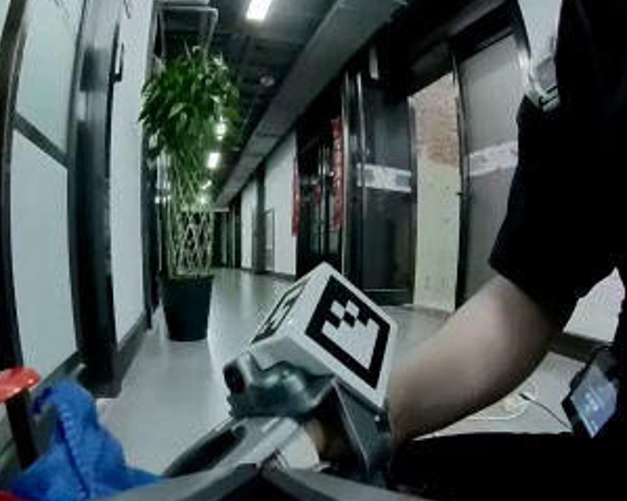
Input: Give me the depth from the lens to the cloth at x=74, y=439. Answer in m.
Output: 0.10 m
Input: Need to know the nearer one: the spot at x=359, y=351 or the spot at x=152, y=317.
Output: the spot at x=359, y=351
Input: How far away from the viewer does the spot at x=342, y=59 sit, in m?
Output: 3.80 m
